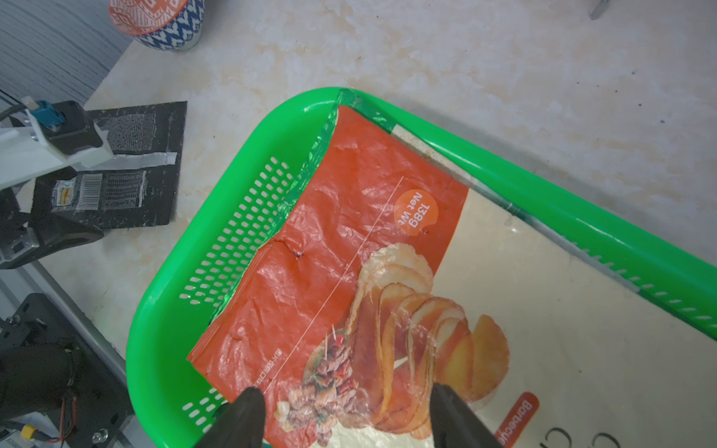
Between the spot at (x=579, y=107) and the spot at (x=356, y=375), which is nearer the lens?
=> The spot at (x=356, y=375)
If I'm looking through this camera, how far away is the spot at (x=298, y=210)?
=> About 17.9 cm
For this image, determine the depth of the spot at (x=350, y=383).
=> About 15.2 cm
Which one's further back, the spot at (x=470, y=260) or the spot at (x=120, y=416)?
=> The spot at (x=120, y=416)
